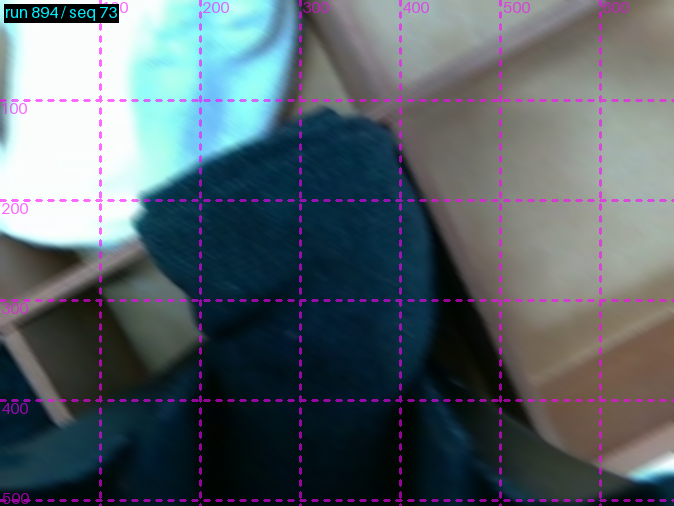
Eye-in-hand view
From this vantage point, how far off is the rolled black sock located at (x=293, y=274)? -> The distance between the lens and the rolled black sock located at (x=293, y=274) is 4.0 inches.
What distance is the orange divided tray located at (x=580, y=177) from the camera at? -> As far as I can tell, the orange divided tray located at (x=580, y=177) is 6.4 inches from the camera.
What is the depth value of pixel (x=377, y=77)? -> The z-distance from the camera to pixel (x=377, y=77) is 4.5 inches.
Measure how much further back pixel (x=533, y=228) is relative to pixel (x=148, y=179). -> The front-to-back separation from pixel (x=148, y=179) back to pixel (x=533, y=228) is 1.4 inches.
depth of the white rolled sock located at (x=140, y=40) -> The white rolled sock located at (x=140, y=40) sits 4.5 inches from the camera.
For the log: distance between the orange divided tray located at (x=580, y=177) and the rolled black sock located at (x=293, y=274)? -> The 3D distance between the orange divided tray located at (x=580, y=177) and the rolled black sock located at (x=293, y=274) comes to 3.8 inches.
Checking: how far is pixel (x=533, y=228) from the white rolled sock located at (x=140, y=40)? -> The actual distance between pixel (x=533, y=228) and the white rolled sock located at (x=140, y=40) is close to 4.2 inches.
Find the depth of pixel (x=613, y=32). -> In this image, the depth of pixel (x=613, y=32) is roughly 6.2 inches.
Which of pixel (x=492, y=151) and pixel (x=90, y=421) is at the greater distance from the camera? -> Looking at pixel (x=492, y=151) and pixel (x=90, y=421), the one further back is pixel (x=492, y=151).
